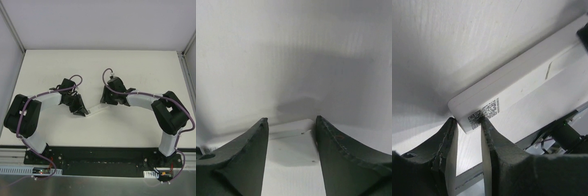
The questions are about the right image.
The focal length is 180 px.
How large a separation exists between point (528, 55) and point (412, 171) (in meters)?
0.12

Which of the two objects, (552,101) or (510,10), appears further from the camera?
(552,101)

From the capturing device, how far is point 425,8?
7.5cm

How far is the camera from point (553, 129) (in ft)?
1.69

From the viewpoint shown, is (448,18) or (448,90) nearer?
(448,18)

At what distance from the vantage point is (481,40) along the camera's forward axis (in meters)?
0.11

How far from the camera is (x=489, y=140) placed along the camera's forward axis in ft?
0.31

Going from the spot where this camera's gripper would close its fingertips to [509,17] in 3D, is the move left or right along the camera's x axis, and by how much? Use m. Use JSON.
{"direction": "right", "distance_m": 0.029}

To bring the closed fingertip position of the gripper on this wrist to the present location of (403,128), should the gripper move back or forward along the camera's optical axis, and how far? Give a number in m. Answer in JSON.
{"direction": "back", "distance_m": 0.031}

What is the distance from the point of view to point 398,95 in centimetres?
9.6

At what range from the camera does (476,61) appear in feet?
0.39

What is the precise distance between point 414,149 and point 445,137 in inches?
0.80

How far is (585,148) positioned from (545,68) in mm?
434

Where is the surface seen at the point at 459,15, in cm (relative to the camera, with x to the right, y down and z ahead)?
(-1.6, -4.1, 8.8)

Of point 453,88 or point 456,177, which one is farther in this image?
point 456,177

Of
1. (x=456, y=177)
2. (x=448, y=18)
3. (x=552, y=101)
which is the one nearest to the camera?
(x=448, y=18)

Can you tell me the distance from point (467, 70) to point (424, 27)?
0.04 metres

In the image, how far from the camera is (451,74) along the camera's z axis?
0.11m

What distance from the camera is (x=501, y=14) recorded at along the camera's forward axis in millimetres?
104

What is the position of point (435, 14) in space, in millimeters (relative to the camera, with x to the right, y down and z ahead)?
(-25, -39, 79)

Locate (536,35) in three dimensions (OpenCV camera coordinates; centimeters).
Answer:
(3.5, -4.7, 13.9)

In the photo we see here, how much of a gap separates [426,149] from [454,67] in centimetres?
5.3

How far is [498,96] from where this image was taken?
13.6cm

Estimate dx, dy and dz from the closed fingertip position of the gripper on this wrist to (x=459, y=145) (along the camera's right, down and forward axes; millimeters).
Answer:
(-17, 33, 47)

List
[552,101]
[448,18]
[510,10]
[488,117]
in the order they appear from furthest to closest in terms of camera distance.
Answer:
[552,101] → [488,117] → [510,10] → [448,18]

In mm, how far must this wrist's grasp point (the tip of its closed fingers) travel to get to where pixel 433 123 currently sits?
30
